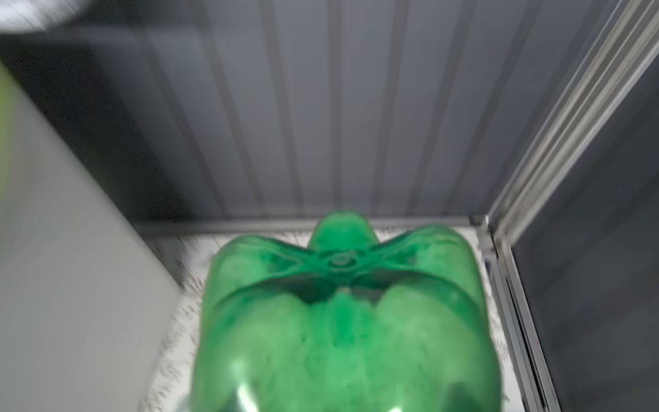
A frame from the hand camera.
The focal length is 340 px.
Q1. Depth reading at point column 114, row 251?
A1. 32.7 centimetres

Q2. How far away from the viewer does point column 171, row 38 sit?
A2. 31.5 centimetres

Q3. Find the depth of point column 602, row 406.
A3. 33.2 centimetres

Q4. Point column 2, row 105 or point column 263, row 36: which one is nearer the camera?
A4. point column 2, row 105

